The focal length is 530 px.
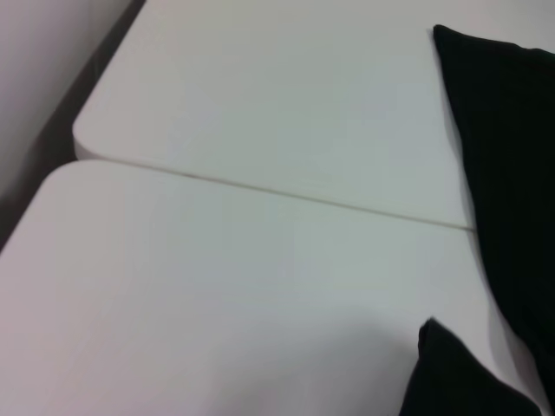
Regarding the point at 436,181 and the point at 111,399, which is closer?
the point at 111,399

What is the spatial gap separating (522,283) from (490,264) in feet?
0.067

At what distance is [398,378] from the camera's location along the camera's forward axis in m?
0.261

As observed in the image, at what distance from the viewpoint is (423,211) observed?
35.2 cm

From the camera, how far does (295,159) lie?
36.6 cm

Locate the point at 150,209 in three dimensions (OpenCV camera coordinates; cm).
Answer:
(-7.1, -0.1, 30.9)

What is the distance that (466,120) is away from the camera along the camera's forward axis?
43.7 cm

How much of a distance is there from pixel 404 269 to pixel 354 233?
37 mm

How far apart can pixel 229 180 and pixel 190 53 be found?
6.10 inches

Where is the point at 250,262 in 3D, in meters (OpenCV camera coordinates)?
(-0.012, 0.029, 0.296)

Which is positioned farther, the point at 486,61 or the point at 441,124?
the point at 486,61

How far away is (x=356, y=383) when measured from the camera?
25.6 centimetres

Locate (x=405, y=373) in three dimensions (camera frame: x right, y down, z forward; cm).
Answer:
(6.6, 8.0, 26.3)

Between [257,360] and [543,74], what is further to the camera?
[543,74]

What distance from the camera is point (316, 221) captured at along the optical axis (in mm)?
327

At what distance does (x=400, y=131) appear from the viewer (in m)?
0.413

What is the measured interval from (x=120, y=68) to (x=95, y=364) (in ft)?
0.809

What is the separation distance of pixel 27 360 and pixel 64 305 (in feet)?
0.101

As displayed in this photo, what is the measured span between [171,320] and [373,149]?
205mm

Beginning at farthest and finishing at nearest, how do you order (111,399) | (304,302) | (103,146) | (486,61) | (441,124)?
(486,61)
(441,124)
(103,146)
(304,302)
(111,399)

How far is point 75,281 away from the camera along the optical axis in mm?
267

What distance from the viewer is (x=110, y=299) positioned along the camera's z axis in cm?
26.2

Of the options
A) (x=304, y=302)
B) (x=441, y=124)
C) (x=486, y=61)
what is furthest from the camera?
(x=486, y=61)
